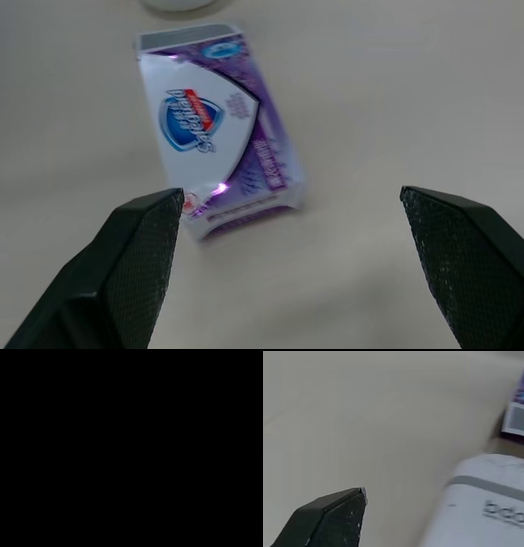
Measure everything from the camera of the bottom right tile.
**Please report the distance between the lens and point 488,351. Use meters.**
around 0.347 m

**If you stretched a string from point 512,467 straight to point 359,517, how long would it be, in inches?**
around 3.7 in

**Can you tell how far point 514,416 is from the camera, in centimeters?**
around 21.1 cm

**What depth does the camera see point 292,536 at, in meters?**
around 0.070 m

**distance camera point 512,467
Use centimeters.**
around 16.2 cm

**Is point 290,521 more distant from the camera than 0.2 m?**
nope

